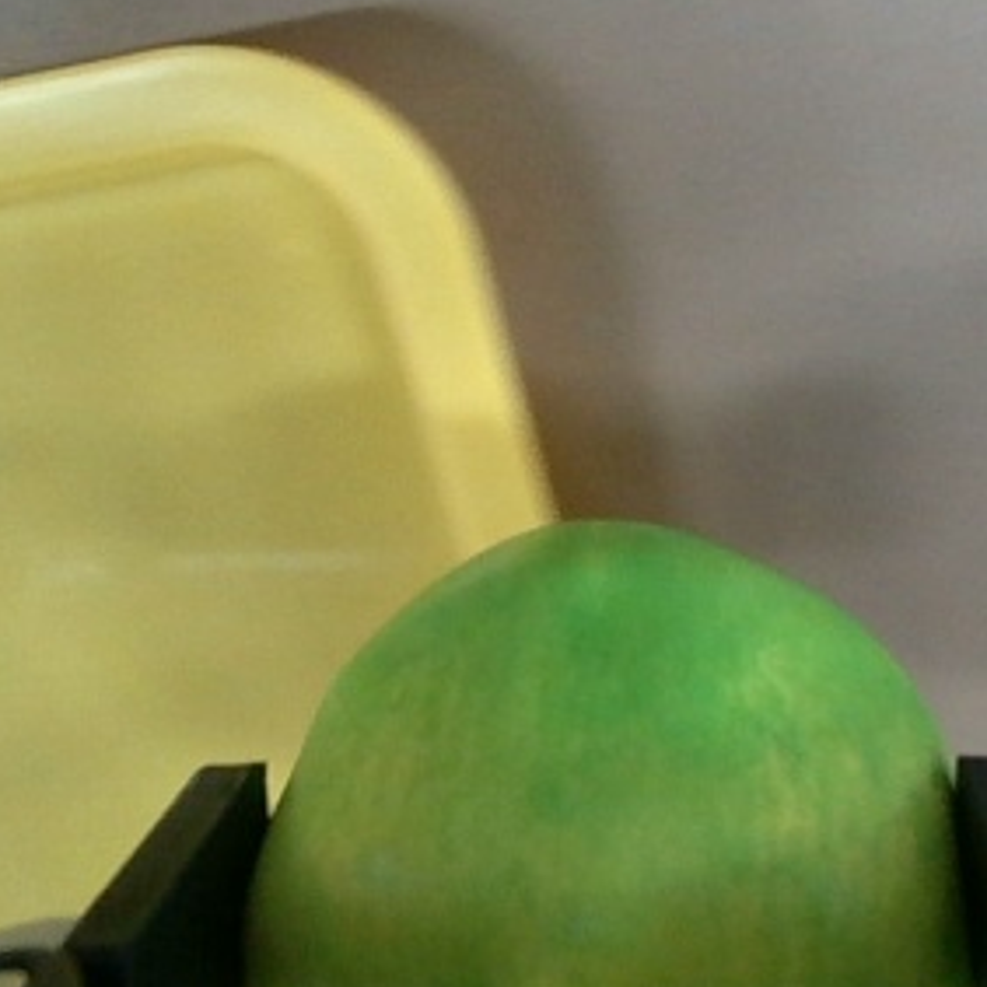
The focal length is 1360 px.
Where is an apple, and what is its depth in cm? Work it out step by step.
Pixel: (593, 810)
Opposite edges: (271, 831), (953, 831)
Size in the image = 953 - 271 = 682 px
True size ≈ 7.1 cm
Depth = focal length × true size / size in the image = 1360 × 7.1 / 682 = 14.2 cm
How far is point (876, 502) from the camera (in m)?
0.246
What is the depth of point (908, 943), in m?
0.131
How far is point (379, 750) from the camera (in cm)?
13.9
